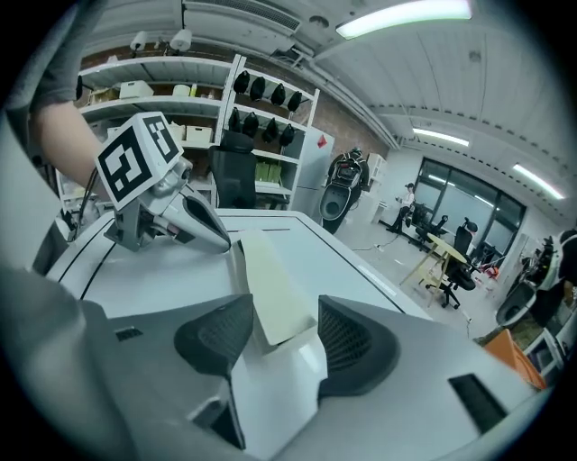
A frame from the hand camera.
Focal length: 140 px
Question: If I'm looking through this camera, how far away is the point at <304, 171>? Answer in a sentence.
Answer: It's 183 centimeters away.

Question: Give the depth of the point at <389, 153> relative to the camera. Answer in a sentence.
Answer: The point at <389, 153> sits about 353 centimeters away.

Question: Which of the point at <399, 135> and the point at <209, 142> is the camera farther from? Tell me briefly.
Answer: Farther: the point at <399, 135>

